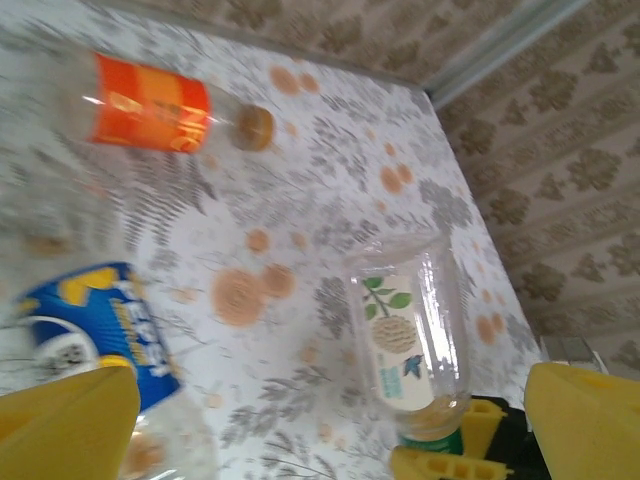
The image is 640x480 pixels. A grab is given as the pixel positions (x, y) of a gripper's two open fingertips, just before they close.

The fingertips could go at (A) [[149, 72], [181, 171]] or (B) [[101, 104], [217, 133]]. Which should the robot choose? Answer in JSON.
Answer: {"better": "A", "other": "finger_hits_object"}

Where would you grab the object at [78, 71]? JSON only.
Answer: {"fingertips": [[70, 50], [106, 167]]}

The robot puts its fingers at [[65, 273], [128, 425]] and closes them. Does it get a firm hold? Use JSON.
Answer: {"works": true}

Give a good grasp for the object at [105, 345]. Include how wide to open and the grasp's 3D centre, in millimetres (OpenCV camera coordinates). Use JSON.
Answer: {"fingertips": [[16, 381], [162, 321]], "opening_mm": 74, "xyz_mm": [-123, 59, 212]}

